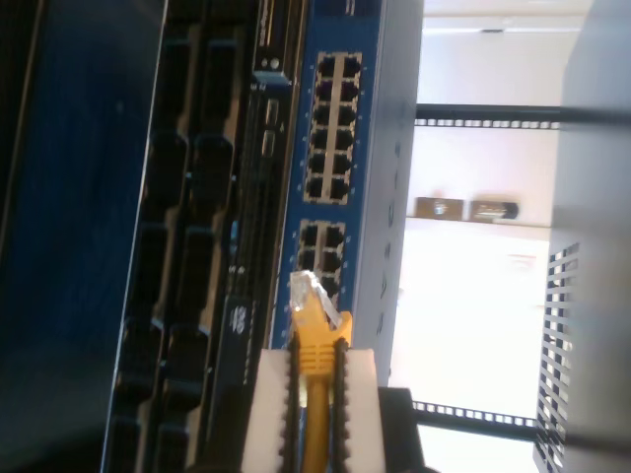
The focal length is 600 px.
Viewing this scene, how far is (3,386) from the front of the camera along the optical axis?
1.291ft

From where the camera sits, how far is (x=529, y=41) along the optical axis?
2.592 meters

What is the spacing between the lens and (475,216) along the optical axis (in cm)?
235.4

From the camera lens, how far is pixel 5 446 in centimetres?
41.3

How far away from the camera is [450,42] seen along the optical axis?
269.6 centimetres
